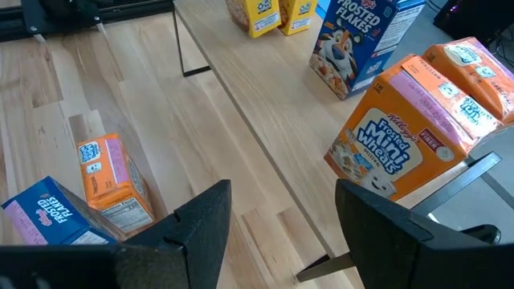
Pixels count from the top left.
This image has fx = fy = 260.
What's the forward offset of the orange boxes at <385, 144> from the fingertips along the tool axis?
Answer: Roughly 7 centimetres.
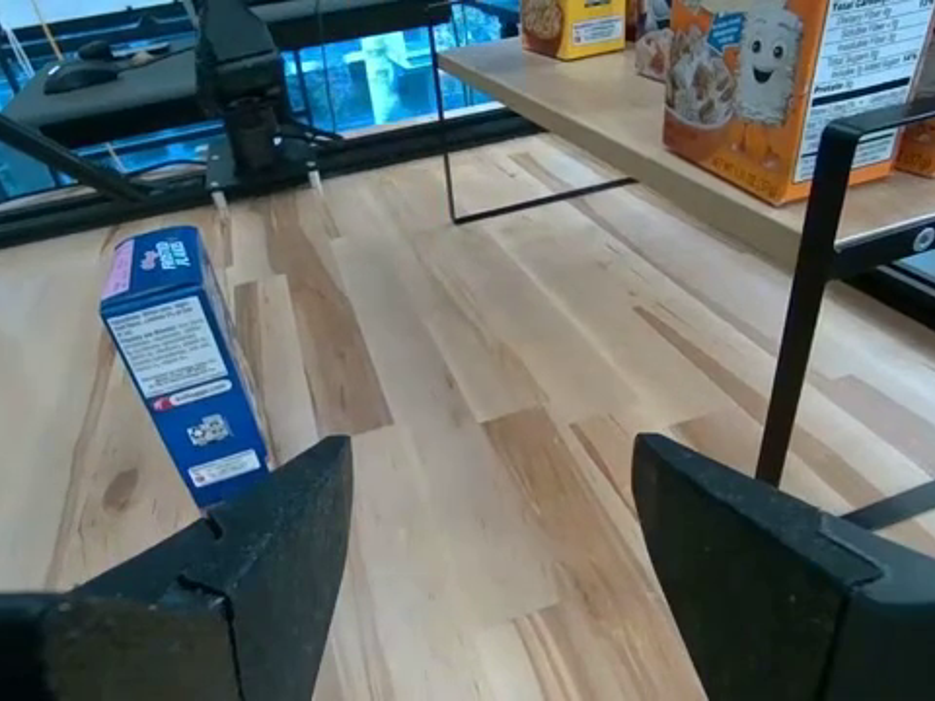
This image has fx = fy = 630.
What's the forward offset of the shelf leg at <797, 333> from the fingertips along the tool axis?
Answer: Roughly 9 centimetres.
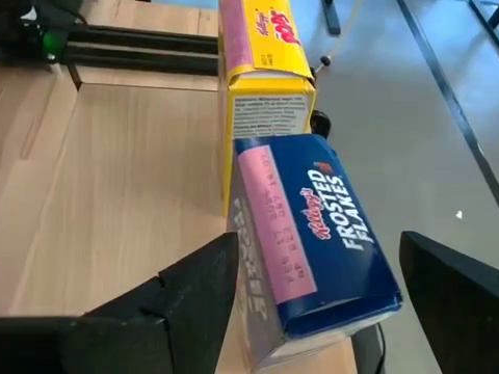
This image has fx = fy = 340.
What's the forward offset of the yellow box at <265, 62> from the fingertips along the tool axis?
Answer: Roughly 6 centimetres.
